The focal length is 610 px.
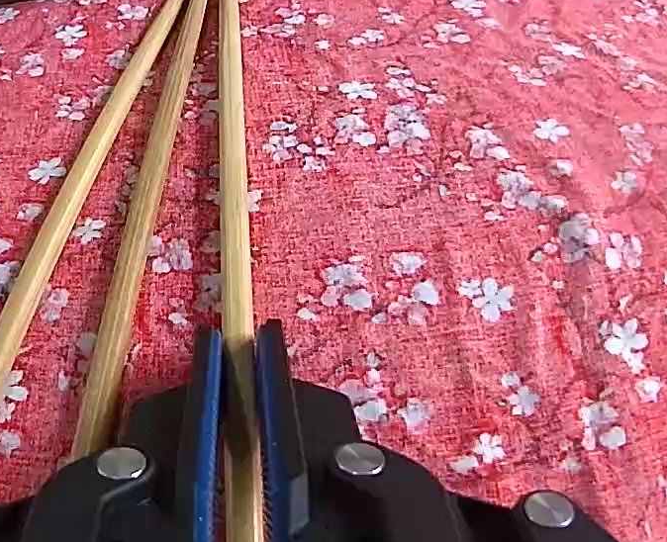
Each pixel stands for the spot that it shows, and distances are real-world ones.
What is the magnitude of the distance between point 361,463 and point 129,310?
0.075 metres

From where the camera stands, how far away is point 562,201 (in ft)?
0.510

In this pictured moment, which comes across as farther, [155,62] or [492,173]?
[155,62]

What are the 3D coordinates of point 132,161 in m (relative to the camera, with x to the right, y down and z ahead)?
(-0.056, -0.030, 0.162)

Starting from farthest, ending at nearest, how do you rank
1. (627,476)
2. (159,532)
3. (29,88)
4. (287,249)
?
(29,88), (287,249), (627,476), (159,532)

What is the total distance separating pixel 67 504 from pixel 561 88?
0.177 m

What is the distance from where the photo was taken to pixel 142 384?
12.9 centimetres

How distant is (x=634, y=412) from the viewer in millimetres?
126

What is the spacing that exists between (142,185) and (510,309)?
96 mm

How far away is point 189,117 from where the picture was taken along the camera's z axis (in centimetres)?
17.1

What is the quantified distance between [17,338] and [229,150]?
0.242ft

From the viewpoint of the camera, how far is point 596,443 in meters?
0.123

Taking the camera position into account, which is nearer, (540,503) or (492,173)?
(540,503)

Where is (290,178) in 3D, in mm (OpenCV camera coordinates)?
(-11, -24, 160)

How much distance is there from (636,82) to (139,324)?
0.173 meters

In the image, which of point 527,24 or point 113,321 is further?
point 527,24

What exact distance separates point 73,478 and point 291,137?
11.6 cm

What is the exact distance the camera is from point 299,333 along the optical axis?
137 mm

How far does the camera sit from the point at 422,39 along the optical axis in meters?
0.192

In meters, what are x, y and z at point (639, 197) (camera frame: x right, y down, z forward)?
(0.088, -0.018, 0.158)

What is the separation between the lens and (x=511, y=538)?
74 mm

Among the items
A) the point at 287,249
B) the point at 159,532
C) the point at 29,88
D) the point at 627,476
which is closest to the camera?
the point at 159,532

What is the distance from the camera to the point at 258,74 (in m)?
0.181
